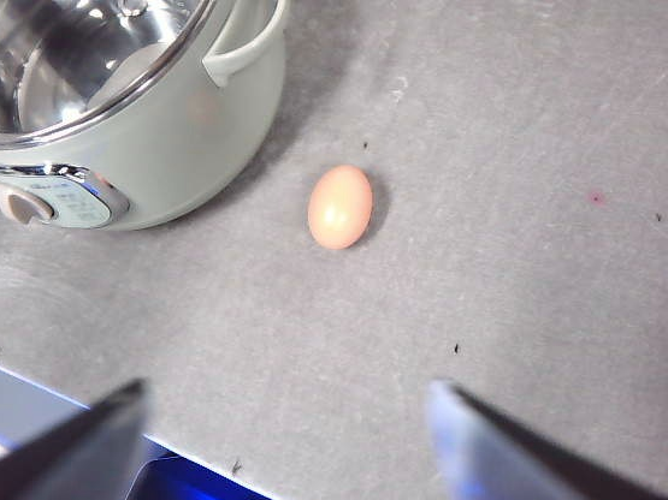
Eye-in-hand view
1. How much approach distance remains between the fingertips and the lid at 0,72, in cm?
About 35.0 cm, forward only.
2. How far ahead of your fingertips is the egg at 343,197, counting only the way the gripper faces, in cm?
Estimated 24.0 cm.
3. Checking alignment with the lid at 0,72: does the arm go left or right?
Hmm, left.
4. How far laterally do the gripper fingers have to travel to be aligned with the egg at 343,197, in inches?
1.4 in right to line up with the egg at 343,197.
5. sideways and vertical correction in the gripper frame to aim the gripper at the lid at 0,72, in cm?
In gripper coordinates, pointing the fingers straight at the lid at 0,72 calls for a shift of 23.1 cm left and 7.5 cm up.
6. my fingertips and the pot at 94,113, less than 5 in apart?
No.
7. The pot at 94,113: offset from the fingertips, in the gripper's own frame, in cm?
The hand-frame displacement from the fingertips to the pot at 94,113 is 10.8 cm left, 5.3 cm up and 19.7 cm forward.
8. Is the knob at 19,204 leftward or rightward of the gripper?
Confirmed: left.
